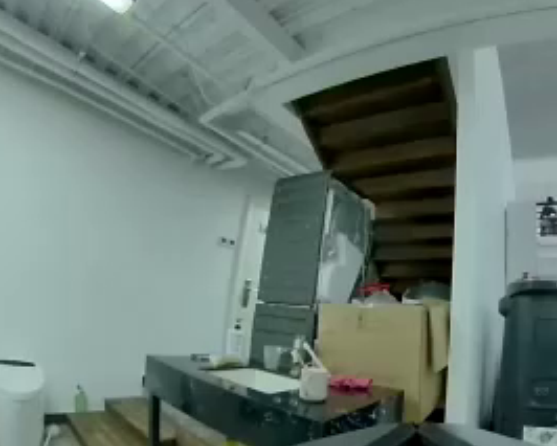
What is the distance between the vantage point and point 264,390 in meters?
1.004

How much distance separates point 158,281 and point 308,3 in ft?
8.455

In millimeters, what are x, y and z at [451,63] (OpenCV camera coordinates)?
(1066, -1143, 1848)

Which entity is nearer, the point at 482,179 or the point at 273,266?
the point at 482,179

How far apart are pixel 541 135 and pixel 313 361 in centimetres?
551.3

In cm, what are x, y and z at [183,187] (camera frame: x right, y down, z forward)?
(-95.1, -35.3, 340.3)

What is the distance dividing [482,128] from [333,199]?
0.976 metres

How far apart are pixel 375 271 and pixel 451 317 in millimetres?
2255

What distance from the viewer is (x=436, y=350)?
1.022 m

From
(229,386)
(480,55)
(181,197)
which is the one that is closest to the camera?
(229,386)

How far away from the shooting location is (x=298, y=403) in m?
0.874

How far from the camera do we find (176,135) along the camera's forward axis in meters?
3.014

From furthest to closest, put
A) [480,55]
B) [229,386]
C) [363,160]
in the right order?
[363,160], [480,55], [229,386]

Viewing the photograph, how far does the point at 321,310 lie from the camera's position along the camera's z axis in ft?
4.590

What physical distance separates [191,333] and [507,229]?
315.1cm

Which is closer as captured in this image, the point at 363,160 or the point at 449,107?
the point at 449,107

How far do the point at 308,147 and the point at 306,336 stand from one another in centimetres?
198.6

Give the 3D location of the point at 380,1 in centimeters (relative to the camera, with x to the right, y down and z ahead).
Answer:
(47.6, -133.7, 166.5)

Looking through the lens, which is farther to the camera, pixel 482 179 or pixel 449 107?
pixel 449 107

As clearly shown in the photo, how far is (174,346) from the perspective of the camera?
3139 millimetres

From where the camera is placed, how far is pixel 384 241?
299.5cm

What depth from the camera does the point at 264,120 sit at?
117.42 inches

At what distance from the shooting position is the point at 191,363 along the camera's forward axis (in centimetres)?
141.4
